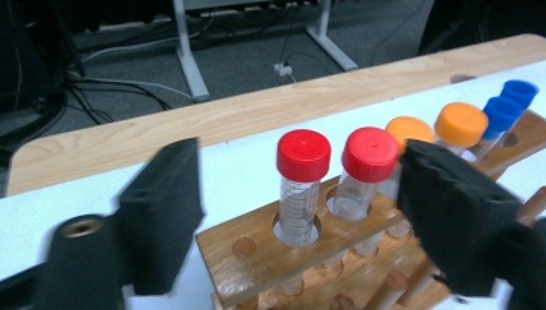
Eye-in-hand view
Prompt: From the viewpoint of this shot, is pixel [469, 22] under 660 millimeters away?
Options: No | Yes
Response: No

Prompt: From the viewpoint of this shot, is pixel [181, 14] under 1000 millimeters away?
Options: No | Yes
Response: No

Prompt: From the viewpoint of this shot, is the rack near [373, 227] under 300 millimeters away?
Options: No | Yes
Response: Yes

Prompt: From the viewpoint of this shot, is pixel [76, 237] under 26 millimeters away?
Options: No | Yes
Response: No

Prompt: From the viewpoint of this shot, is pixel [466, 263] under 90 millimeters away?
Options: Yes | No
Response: Yes

